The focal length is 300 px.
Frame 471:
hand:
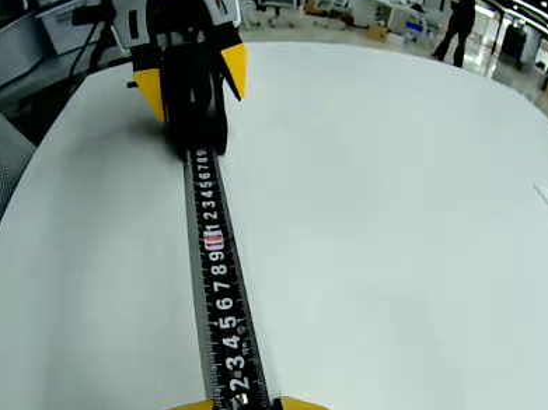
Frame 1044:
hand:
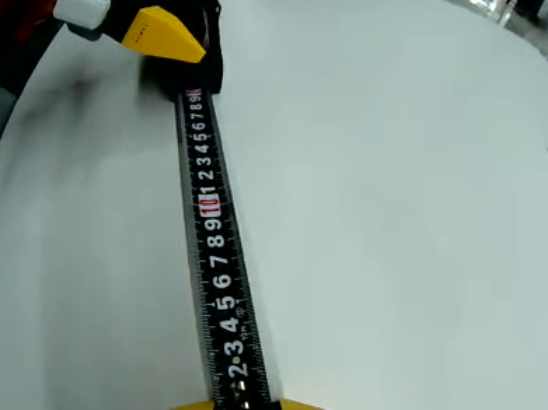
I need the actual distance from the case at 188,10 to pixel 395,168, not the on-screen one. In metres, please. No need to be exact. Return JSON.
{"estimate_m": 0.17}
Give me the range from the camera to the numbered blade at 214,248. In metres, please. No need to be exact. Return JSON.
{"estimate_m": 0.13}
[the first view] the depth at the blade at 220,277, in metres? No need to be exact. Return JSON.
{"estimate_m": 0.15}
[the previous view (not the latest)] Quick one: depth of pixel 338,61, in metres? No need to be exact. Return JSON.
{"estimate_m": 0.43}
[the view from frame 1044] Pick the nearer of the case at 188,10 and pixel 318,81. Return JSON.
{"estimate": "case at 188,10"}
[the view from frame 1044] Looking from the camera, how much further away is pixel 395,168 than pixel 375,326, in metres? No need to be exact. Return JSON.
{"estimate_m": 0.05}
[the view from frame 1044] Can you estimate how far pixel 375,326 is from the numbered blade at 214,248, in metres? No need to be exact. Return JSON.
{"estimate_m": 0.09}
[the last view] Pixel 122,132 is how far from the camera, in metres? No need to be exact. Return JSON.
{"estimate_m": 0.19}
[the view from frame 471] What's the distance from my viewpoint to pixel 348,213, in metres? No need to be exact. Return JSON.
{"estimate_m": 0.20}
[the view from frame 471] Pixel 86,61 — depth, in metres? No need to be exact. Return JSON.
{"estimate_m": 0.86}
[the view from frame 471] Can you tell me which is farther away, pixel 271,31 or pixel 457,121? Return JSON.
{"estimate": "pixel 271,31"}
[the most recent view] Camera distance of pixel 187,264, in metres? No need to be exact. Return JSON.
{"estimate_m": 0.14}
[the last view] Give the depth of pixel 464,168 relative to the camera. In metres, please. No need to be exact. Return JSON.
{"estimate_m": 0.19}
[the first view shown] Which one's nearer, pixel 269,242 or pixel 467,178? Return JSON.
{"estimate": "pixel 269,242"}
